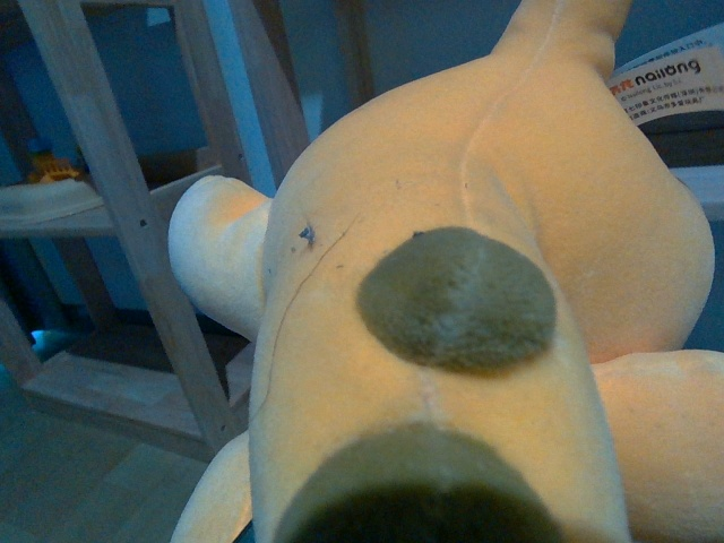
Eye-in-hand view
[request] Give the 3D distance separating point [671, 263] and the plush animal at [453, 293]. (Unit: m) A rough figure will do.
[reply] About 0.07 m.
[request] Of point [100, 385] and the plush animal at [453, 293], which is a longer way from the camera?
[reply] Point [100, 385].
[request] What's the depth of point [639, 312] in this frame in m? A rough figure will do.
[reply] About 0.10 m.
